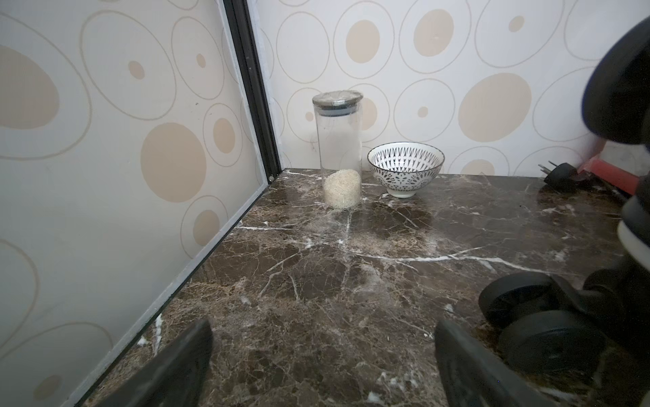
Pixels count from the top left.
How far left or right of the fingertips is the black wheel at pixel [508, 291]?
14.7 centimeters right
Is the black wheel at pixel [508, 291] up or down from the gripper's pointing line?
down
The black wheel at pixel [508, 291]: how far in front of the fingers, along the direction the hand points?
around 6.8 centimeters
